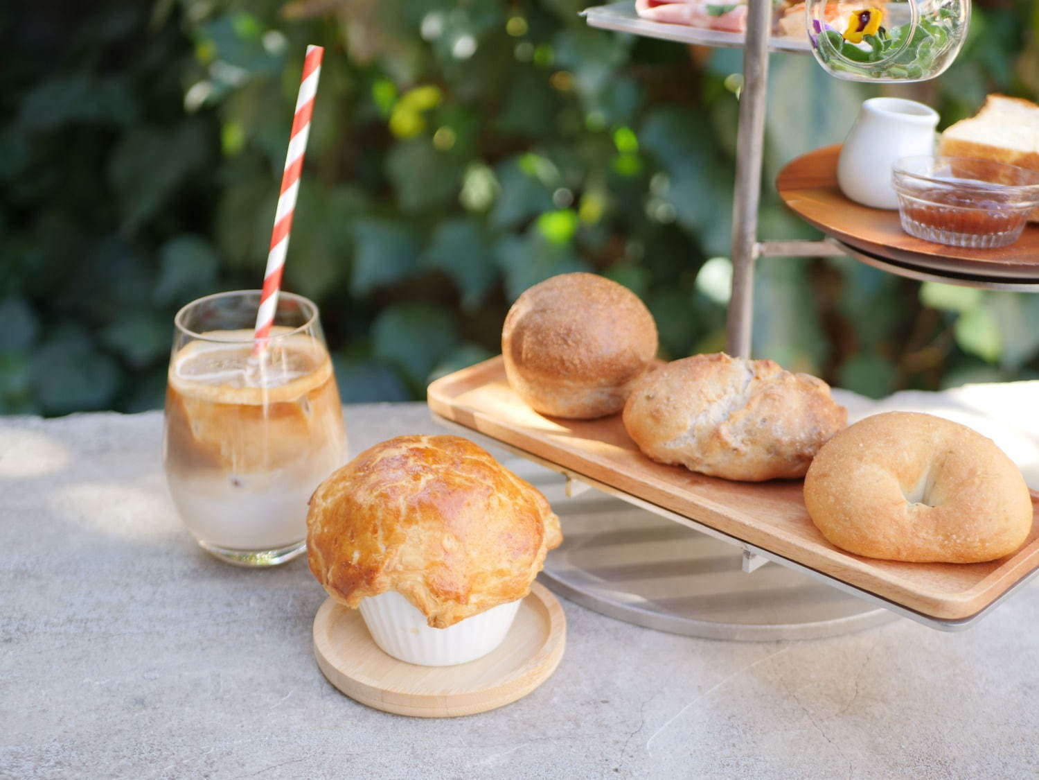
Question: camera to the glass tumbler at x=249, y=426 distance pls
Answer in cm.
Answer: 71.3 cm

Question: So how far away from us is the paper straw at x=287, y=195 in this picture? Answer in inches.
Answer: 28.0 in

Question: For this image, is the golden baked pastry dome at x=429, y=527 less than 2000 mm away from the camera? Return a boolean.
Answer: true

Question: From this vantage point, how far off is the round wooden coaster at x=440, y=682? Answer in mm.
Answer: 664 mm

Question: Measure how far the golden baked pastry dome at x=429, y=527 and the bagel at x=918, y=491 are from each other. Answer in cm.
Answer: 19.3 cm

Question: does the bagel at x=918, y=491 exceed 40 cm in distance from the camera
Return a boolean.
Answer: true

